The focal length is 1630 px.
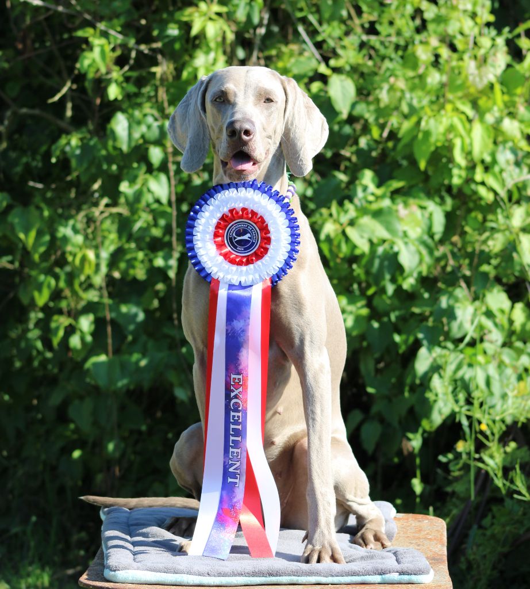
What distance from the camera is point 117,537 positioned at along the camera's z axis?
4953 millimetres

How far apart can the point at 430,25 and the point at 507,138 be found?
0.72 m

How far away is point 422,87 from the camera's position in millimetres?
7375

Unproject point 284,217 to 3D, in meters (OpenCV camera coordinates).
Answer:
(0.06, -0.24, 5.07)

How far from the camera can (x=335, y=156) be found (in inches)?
338

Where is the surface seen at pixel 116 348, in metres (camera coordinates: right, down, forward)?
(-0.75, 0.27, 8.20)

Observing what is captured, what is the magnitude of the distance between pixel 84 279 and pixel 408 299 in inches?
64.9

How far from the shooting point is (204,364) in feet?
17.3

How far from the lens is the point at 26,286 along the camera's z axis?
8.30 meters

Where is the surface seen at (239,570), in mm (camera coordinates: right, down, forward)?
(-66, 728, 4289)

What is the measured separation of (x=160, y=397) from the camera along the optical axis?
30.0 feet

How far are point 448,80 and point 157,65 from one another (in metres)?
1.88

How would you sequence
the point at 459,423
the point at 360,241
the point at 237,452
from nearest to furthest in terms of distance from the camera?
the point at 237,452 → the point at 360,241 → the point at 459,423

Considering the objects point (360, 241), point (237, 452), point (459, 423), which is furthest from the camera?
point (459, 423)

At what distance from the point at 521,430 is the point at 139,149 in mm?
2351

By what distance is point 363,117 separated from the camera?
7809 mm

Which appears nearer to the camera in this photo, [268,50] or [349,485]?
[349,485]

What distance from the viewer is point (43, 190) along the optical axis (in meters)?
8.91

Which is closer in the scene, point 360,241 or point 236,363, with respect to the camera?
point 236,363

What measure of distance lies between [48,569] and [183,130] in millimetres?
3723

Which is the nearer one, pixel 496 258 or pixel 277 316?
pixel 277 316

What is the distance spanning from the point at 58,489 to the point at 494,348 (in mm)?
3395

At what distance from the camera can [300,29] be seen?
784 centimetres
